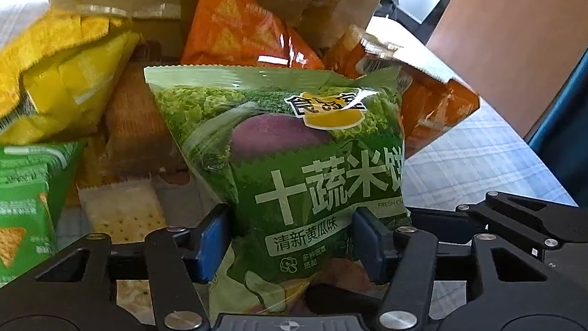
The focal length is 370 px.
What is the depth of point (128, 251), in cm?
8.5
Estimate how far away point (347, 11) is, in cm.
32.5
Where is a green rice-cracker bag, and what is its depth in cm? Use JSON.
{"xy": [298, 166], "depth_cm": 12.8}
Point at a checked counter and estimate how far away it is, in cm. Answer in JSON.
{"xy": [467, 166], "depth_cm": 38.6}
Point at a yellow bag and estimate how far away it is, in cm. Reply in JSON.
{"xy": [49, 84], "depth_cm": 16.7}
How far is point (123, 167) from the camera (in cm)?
22.4
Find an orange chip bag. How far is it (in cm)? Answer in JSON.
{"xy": [238, 27], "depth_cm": 23.1}
